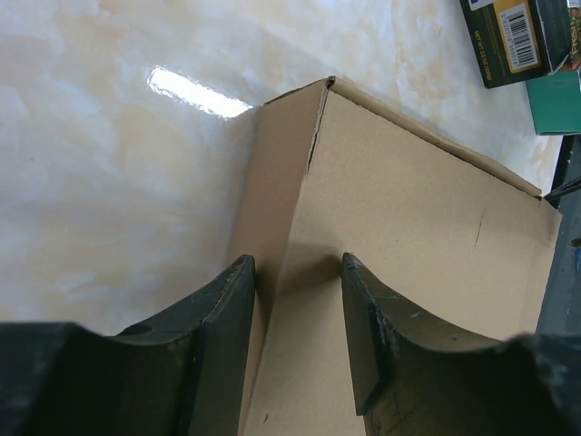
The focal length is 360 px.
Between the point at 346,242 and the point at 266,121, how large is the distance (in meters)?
0.077

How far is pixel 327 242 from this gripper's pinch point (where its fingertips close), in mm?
16

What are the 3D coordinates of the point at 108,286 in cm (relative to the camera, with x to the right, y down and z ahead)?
(-8.5, 3.1, 16.0)

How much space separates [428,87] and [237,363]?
236mm

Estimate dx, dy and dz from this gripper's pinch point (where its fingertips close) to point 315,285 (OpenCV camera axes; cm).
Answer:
(0.8, 1.0, 0.3)

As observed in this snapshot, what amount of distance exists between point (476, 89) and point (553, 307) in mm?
261

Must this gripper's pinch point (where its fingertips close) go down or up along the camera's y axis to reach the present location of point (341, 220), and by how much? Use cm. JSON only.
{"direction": "up", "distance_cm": 1.8}

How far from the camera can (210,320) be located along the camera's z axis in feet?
0.265

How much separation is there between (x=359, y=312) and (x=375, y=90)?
17.4 centimetres

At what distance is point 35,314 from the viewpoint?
0.147 metres

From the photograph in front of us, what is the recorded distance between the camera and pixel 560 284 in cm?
38.7

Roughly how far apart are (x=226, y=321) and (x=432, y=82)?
241mm

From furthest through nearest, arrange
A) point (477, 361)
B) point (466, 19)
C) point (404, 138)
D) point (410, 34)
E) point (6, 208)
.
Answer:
point (466, 19), point (410, 34), point (404, 138), point (6, 208), point (477, 361)

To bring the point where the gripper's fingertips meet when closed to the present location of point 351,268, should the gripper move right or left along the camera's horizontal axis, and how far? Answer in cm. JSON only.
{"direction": "right", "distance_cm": 1.9}

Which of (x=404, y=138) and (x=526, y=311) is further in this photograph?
(x=526, y=311)

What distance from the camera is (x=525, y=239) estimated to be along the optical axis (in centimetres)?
23.7

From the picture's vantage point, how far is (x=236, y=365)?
105 mm

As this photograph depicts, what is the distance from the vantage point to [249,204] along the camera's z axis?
18.0cm

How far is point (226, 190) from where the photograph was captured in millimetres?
185

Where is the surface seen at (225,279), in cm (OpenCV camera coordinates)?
(-2.2, 1.9, 11.4)

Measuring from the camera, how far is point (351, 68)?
22.0 cm

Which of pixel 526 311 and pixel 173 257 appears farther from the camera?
pixel 526 311

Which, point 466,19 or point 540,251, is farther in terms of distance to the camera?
point 466,19

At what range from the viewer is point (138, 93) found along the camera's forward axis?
160 millimetres

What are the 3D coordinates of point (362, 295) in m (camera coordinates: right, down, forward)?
(0.019, 0.021, 0.099)

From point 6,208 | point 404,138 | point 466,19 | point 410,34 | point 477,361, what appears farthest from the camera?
point 466,19

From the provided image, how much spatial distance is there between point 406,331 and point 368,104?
114mm
